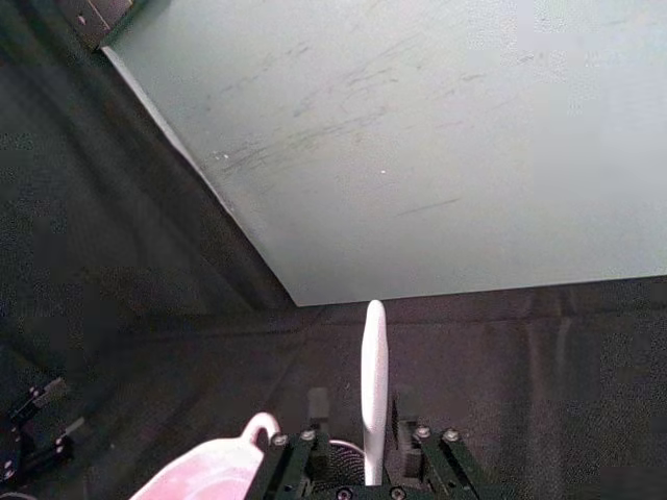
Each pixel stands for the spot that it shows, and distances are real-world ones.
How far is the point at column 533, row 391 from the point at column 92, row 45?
927 millimeters or so.
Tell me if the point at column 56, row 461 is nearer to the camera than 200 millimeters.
no
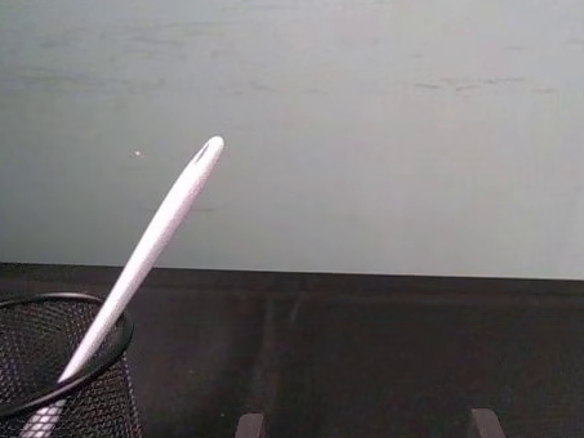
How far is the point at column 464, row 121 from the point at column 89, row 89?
540 millimeters or so.
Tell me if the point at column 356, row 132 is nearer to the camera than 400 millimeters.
no
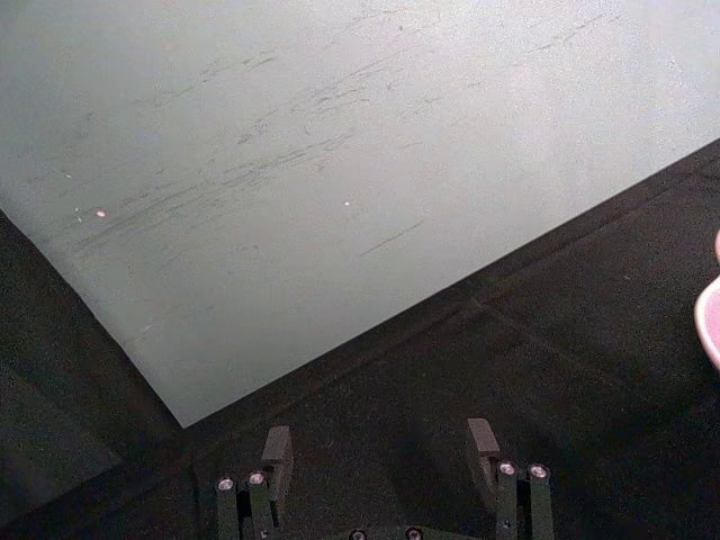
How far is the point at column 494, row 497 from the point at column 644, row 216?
400 millimeters or so.
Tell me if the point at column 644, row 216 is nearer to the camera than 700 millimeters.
yes
